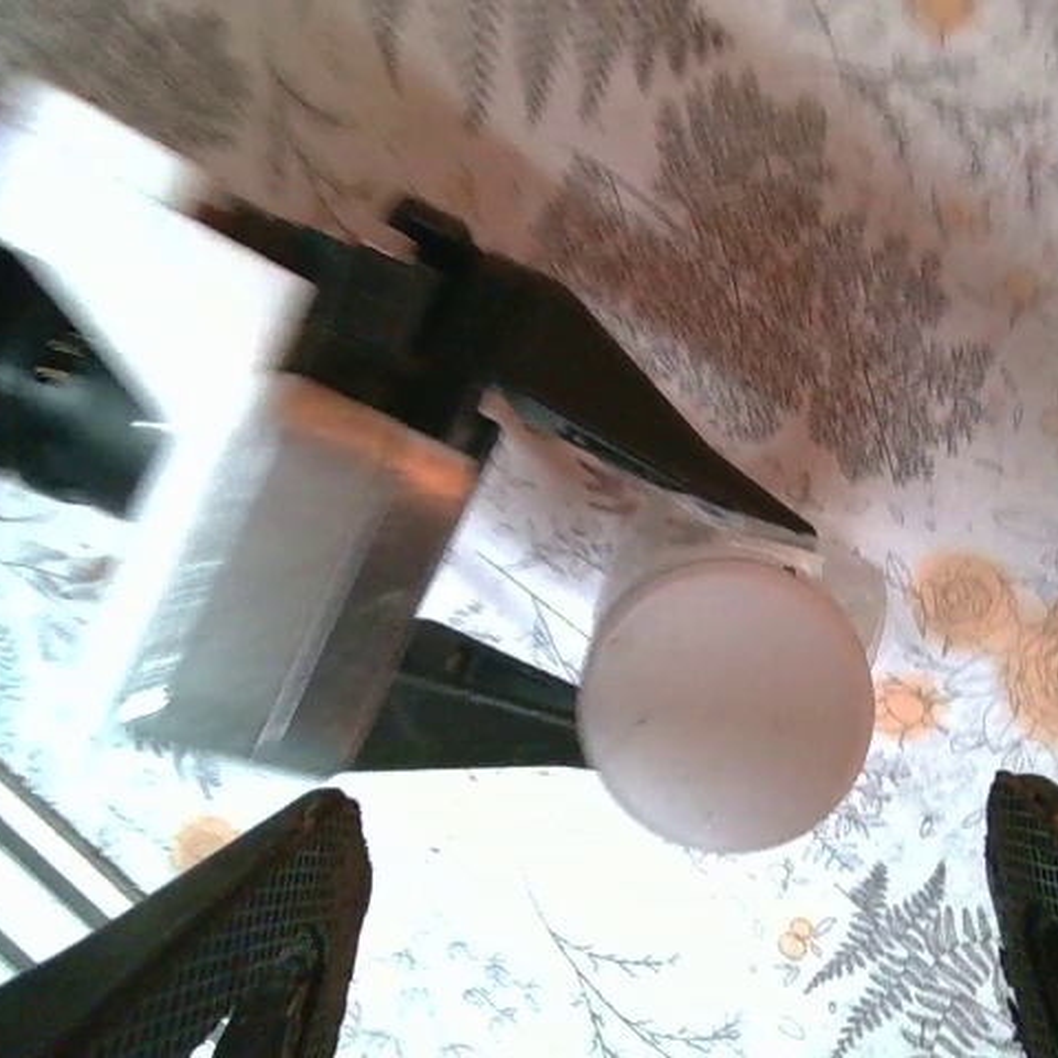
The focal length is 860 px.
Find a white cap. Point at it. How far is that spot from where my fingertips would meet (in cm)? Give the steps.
Where the fingertips would meet: pixel (675, 824), depth ≈ 9.6 cm
White cap: pixel (726, 706), depth ≈ 10.9 cm
Forward = object depth - fingertip depth = 10.9 - 9.6 = 1.3 cm
Right of the fingertips ≈ 0.7 cm
Down from the fingertips ≈ -1.1 cm
Straight-line distance = sqrt(forward^2 + right^2 + down^2) = sqrt(1.3^2 + 0.7^2 + (-1.1)^2) = 1.8 cm
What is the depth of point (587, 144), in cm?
27.5
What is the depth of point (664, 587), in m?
0.11
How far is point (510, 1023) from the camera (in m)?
0.28
